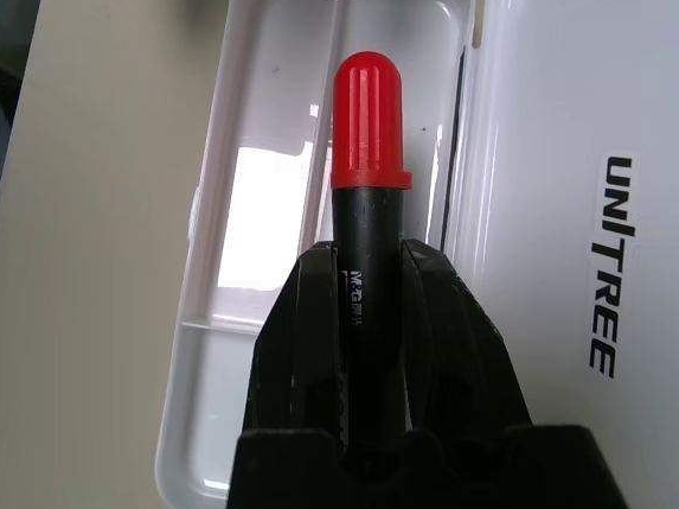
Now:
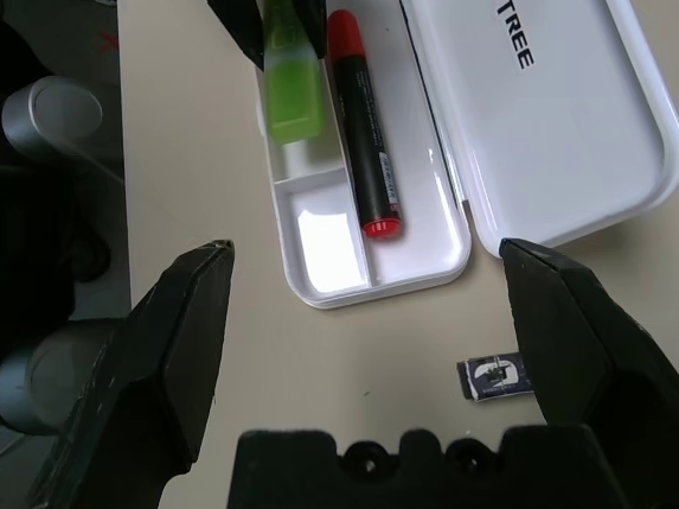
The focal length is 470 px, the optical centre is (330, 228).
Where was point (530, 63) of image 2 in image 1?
[607, 371]
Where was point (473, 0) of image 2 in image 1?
[564, 191]
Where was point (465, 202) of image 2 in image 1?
hidden
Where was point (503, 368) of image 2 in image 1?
out of view
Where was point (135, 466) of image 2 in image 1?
on the gripper
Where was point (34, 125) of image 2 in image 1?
out of view
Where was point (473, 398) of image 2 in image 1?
out of view
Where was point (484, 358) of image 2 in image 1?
out of view
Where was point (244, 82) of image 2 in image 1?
[198, 131]
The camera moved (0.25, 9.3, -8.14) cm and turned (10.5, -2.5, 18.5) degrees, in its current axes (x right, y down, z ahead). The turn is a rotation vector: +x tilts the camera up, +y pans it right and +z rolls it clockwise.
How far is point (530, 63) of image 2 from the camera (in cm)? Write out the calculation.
In image 1: (607, 371)
Lens distortion: small
With the camera's turn undone = (607, 371) rotated by (-10.5, 2.5, -18.5) degrees = (701, 365)
Shift in y = 365 - 63 = 302 px
Pixels from centre = 365 - 228 = 137 px
Depth = (focal length · move down - pixels from centre · move ahead) / shift = (470 · 9.3 - 137 · (-8.14)) / 302 = (4371 - (-1115.18)) / 302 = 5486.18 / 302 = 18.2 cm
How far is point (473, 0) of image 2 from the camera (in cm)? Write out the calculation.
In image 1: (564, 191)
Lens distortion: small
With the camera's turn undone = (564, 191) rotated by (-10.5, 2.5, -18.5) degrees = (576, 199)
Shift in y = 199 - 0 = 199 px
Pixels from centre = 199 - 228 = -29 px
Depth = (focal length · move down - pixels from centre · move ahead) / shift = (470 · 9.3 - (-29) · (-8.14)) / 199 = (4371 - 236.06) / 199 = 4134.94 / 199 = 20.8 cm
